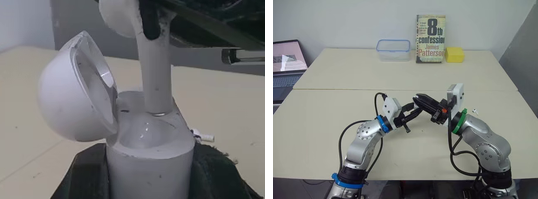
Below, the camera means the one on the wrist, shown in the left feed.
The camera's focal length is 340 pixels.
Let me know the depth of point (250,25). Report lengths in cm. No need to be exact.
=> 6 cm.
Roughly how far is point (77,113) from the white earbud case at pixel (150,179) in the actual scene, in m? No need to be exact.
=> 0.02 m.
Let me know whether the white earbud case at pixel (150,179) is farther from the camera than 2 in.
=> Yep.
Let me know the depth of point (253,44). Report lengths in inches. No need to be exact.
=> 3 in.
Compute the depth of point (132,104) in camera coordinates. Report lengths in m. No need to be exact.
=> 0.08 m.
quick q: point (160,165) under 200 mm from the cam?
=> Yep.
